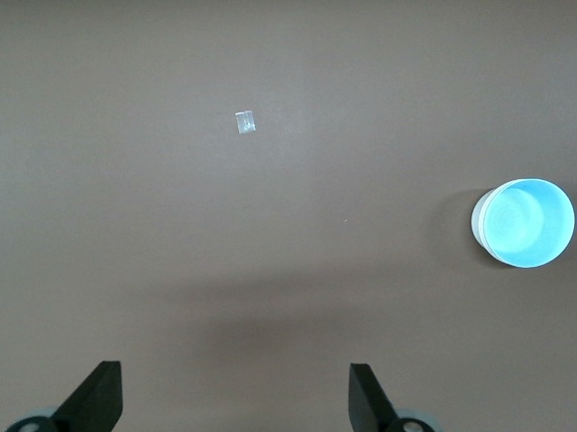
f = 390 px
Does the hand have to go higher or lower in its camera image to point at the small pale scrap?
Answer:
up
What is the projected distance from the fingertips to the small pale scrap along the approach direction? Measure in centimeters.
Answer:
39.5
